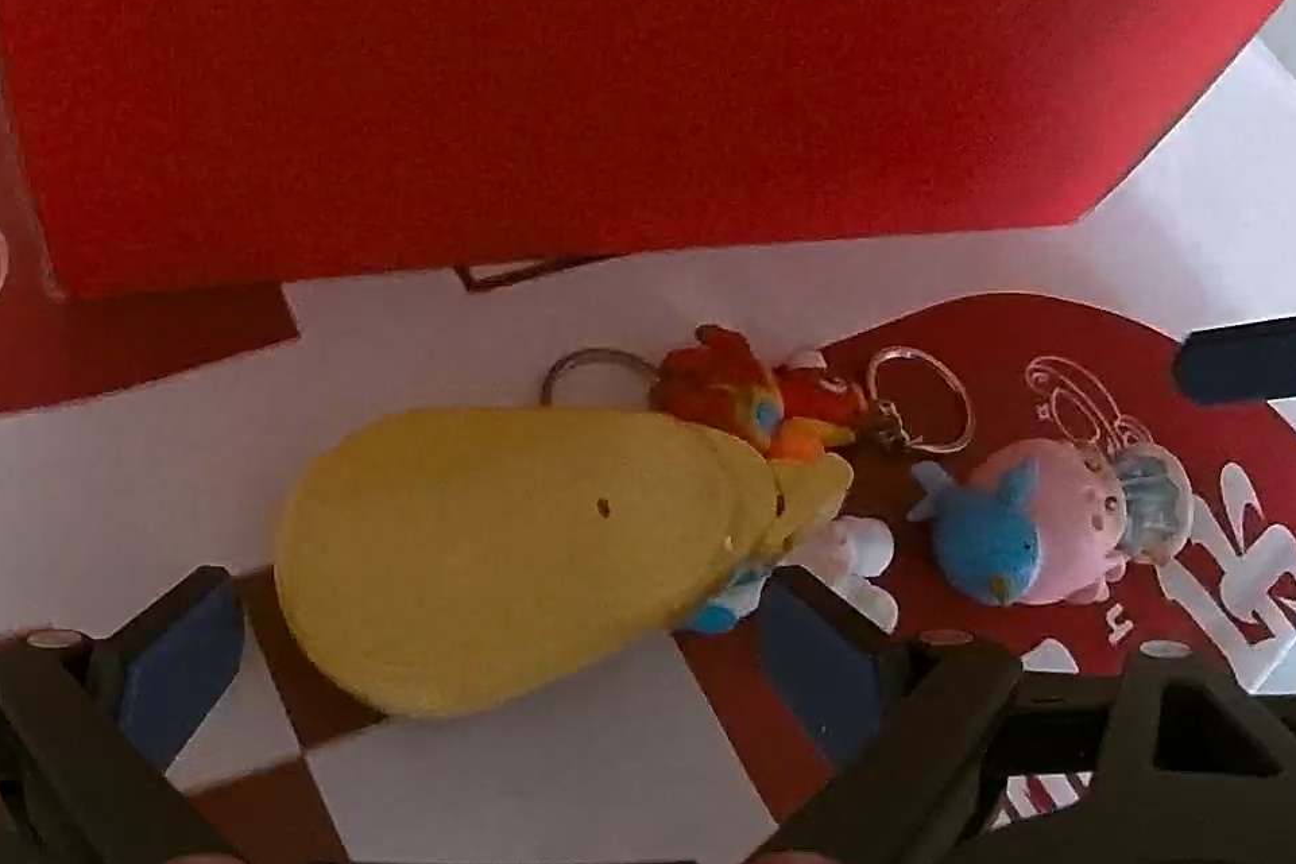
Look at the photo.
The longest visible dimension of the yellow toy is 0.078 meters.
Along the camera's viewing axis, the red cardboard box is 0.140 meters out.
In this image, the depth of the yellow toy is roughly 0.147 meters.
